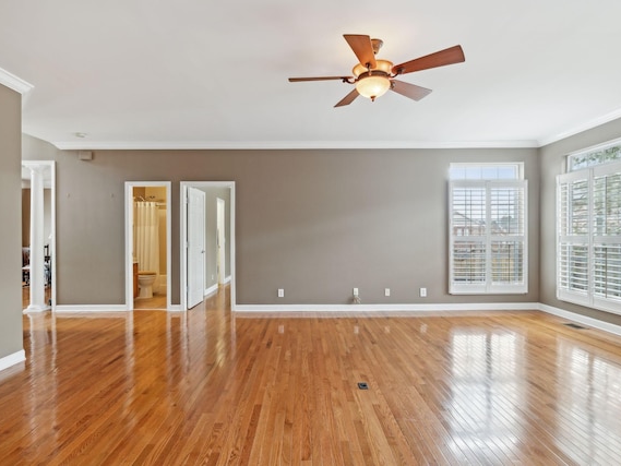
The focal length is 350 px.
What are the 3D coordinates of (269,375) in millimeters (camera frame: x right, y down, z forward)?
(-363, 1244, 3067)

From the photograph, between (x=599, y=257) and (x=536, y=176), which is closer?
(x=599, y=257)

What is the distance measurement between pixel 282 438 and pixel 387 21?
2.80 metres

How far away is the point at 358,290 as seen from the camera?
225 inches

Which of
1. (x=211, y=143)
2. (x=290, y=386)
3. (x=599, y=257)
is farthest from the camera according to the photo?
(x=211, y=143)

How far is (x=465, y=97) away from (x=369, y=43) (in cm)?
211

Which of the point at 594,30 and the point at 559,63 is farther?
the point at 559,63

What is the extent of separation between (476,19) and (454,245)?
151 inches

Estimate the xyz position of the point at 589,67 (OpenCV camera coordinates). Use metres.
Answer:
(2.46, -1.46, 3.19)

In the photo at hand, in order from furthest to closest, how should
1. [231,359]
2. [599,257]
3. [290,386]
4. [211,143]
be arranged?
[211,143]
[599,257]
[231,359]
[290,386]

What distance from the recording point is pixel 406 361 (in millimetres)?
3432

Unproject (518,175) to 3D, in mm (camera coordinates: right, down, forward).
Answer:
(3410, -947, 5892)

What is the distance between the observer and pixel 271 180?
571 centimetres

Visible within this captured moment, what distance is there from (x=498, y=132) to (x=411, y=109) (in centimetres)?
186

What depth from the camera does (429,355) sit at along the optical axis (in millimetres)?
3624

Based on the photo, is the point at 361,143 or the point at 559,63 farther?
the point at 361,143

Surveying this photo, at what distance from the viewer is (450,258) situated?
18.8 ft

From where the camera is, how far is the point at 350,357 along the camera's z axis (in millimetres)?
3555

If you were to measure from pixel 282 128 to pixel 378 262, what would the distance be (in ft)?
8.47

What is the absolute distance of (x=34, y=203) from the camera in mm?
5680

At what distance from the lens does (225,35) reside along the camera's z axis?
2.59 m

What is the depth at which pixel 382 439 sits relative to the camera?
6.99 ft

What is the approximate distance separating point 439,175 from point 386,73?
3.60 m
